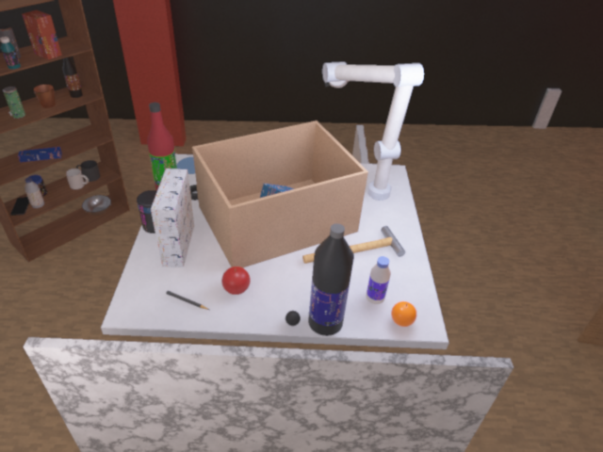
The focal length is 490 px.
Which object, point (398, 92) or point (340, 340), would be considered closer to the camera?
point (340, 340)

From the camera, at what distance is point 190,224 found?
4.644 feet

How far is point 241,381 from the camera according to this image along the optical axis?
920 millimetres

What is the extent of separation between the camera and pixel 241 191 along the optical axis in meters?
1.57

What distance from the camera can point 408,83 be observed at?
1.31 meters

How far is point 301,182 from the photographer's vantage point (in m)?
1.66

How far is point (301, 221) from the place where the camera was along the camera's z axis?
1.34 metres

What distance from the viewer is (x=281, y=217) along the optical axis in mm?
1297

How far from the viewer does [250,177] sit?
154.8 cm

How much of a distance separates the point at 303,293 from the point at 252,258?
173 mm

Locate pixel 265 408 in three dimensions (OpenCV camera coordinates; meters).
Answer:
(-0.072, 0.364, 0.983)

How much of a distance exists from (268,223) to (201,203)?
306 millimetres

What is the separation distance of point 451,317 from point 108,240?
187.3 cm

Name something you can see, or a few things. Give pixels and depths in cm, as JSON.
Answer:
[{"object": "bottle", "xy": [160, 146], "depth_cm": 145.0}, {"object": "box", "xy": [173, 217], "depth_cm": 122.5}]

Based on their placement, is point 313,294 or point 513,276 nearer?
point 313,294

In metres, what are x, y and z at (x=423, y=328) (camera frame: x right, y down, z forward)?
(0.304, 0.255, 1.228)

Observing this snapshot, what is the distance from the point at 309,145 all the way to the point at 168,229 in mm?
558

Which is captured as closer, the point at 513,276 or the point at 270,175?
the point at 270,175
